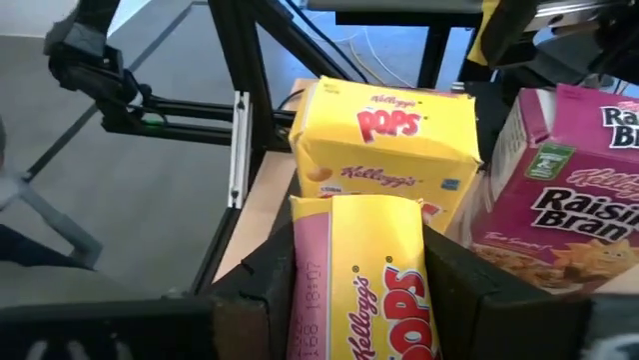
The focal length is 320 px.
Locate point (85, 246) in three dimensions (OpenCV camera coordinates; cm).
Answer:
(-63.6, 17.4, 84.8)

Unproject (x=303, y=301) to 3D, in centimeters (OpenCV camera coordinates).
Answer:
(-0.6, 3.1, 8.3)

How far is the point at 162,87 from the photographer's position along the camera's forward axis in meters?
2.131

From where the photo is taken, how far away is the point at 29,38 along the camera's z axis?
271.5cm

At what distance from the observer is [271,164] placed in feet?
1.619

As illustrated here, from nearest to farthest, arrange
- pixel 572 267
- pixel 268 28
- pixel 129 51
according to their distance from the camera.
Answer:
pixel 572 267
pixel 268 28
pixel 129 51

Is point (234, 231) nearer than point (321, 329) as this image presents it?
No

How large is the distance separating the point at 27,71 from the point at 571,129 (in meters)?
3.309

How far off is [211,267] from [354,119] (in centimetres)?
33.0

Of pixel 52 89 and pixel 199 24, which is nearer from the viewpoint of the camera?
pixel 52 89

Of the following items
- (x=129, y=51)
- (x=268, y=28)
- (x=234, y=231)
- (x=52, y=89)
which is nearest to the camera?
(x=268, y=28)

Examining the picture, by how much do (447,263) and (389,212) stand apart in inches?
0.76

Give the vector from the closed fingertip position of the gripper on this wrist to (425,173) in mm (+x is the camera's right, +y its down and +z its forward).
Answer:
(28, -21, 17)

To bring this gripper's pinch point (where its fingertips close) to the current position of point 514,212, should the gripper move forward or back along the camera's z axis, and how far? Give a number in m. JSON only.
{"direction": "forward", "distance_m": 0.041}

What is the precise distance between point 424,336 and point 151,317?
6.5cm

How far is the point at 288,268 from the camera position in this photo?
3.27 inches

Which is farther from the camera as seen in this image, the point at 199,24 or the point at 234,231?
the point at 199,24

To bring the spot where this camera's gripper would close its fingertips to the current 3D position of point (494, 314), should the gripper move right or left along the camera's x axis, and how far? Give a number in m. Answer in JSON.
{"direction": "right", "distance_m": 0.021}

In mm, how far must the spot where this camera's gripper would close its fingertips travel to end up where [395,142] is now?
39

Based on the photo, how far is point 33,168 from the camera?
1.697 meters

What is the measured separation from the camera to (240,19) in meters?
0.344

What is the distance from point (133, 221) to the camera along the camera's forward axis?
1.473 meters

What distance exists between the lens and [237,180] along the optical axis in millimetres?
448

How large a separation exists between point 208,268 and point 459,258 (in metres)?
0.369

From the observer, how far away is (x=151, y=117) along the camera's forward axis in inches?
21.15

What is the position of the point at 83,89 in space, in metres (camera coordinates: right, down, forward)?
(-0.342, -0.129, 0.452)

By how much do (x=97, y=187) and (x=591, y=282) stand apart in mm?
1940
